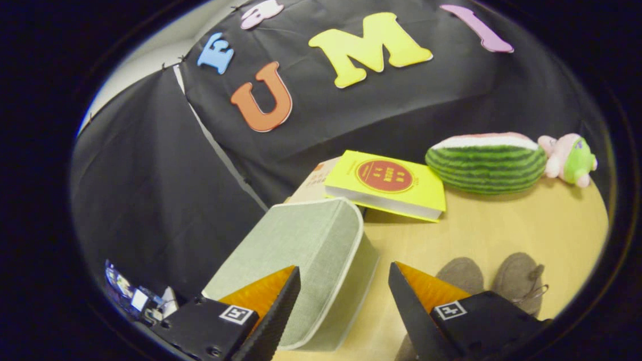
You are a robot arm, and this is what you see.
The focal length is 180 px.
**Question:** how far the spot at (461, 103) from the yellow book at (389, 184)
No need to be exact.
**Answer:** Roughly 0.42 m

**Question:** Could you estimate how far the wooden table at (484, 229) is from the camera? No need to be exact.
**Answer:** Roughly 0.23 m

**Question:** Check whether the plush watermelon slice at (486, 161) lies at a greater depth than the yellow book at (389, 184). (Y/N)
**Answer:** N

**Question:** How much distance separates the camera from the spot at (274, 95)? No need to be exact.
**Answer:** Roughly 0.69 m

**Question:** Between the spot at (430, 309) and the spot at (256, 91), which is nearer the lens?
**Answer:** The spot at (430, 309)

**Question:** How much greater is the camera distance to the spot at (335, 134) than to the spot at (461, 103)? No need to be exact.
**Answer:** Roughly 0.27 m

